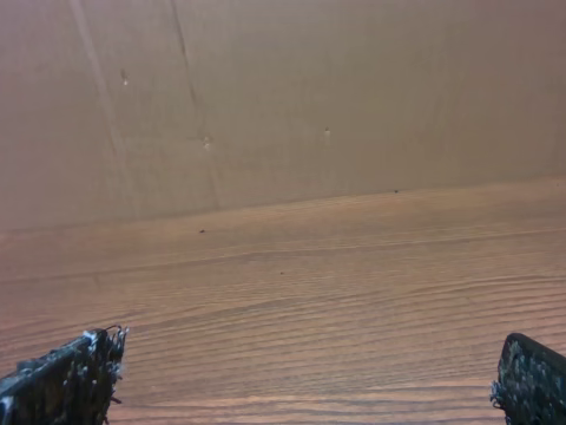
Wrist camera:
The spot at [256, 44] is how far from the camera in inches? No need to be exact. Spell it out.

twenty-two inches

The spot at [195, 178] closer than 10 inches to the lens?

no

i need the depth for the spot at [367, 146]
Answer in inches. No need to be exact. Spell it out.

twenty-three inches

For the spot at [238, 280] and the spot at [4, 259], which is farther from the camera?

the spot at [4, 259]

i need the depth for the spot at [126, 119]
Answer in inches. No need to be exact. Spell it out.

twenty-four inches

How far off is the spot at [176, 47] from whoever took this picture in inches? No need to be exact. Spell it out.

twenty-two inches

